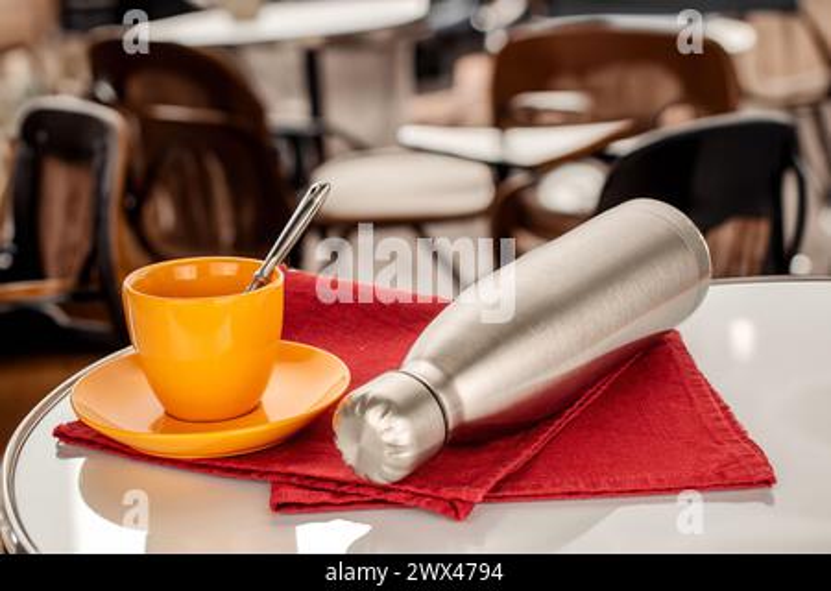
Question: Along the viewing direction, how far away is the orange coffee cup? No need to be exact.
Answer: 83 centimetres, roughly.

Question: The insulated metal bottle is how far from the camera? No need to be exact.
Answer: The camera is 81 centimetres from the insulated metal bottle.

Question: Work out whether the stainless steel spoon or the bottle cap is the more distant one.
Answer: Probably the stainless steel spoon.

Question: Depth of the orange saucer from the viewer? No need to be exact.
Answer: About 82 centimetres from the camera.

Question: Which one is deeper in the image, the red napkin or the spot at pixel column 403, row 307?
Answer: Looks like the spot at pixel column 403, row 307.

